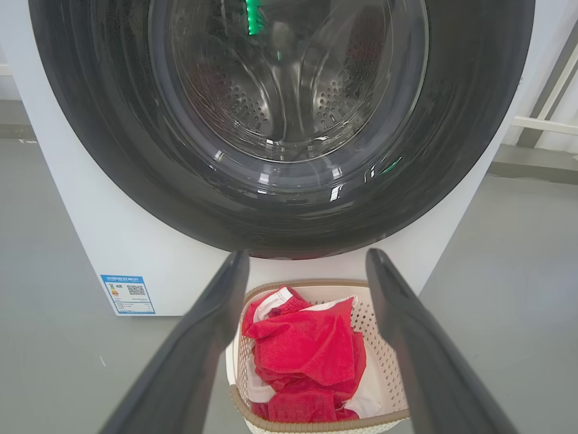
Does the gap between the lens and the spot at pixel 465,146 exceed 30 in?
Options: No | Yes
No

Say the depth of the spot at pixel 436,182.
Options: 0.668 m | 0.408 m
0.408 m

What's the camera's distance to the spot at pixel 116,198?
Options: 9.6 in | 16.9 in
16.9 in

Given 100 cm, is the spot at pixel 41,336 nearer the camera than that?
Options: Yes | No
Yes

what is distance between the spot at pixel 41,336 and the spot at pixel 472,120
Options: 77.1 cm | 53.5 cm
77.1 cm

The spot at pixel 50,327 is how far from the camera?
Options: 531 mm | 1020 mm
531 mm

